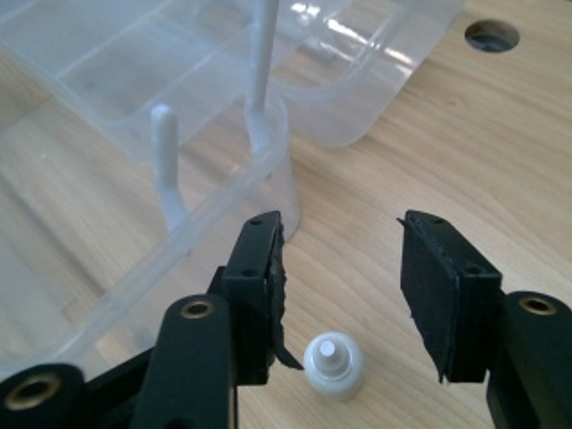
The spot at pixel (285, 25) has a depth from the camera of 40.2 cm.
Of the spot at pixel (483, 56) and the spot at pixel (369, 403), the more remote from the camera is the spot at pixel (483, 56).
The estimated depth of the spot at pixel (565, 65) from the camera is 32.7 cm.
Measured from the camera, the spot at pixel (555, 252) is 25.0 cm away.
